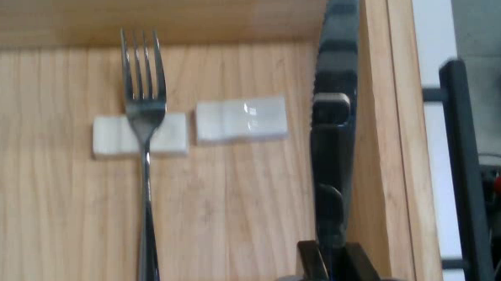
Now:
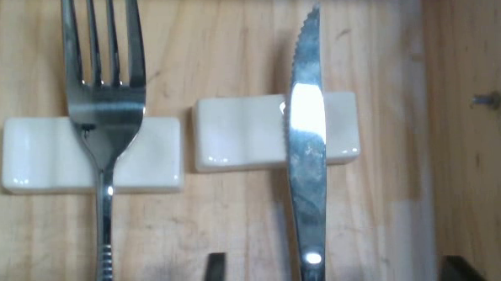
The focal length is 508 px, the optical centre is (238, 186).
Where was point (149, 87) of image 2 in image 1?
[169, 98]
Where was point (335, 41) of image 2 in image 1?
[275, 67]
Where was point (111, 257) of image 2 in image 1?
[150, 191]
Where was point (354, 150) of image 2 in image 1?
[284, 128]
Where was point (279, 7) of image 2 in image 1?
[242, 49]
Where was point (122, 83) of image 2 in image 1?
[153, 97]
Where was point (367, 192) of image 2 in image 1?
[296, 153]
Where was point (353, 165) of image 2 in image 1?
[287, 138]
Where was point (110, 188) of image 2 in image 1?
[148, 153]
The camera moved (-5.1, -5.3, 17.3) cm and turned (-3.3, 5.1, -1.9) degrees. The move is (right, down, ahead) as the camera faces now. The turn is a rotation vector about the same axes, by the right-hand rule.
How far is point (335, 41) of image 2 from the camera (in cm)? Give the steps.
Same point in image 1: (275, 67)
Lens distortion: small
With the camera's turn undone = (275, 67) rotated by (3.3, -5.1, 1.9) degrees = (234, 37)
Parallax in x = 234 - 335 = -101 px
Pixels from centre = 234 - 238 = -4 px
Depth = (focal length · move right - pixels from centre · move ahead) / parallax = (508 · (-5.1) - (-4) · 17.3) / (-101) = (-2590.8 - (-69.2)) / (-101) = -2521.6 / (-101) = 25.0 cm
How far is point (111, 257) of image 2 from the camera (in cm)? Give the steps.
Same point in image 1: (150, 191)
Lens distortion: small
With the camera's turn undone = (150, 191) rotated by (3.3, -5.1, 1.9) degrees = (103, 158)
Parallax in y = 158 - 257 = -99 px
Pixels from centre = 158 - 186 = -28 px
Depth = (focal length · move down - pixels from centre · move ahead) / parallax = (508 · (-5.3) - (-28) · 17.3) / (-99) = (-2692.4 - (-484.4)) / (-99) = -2208 / (-99) = 22.3 cm
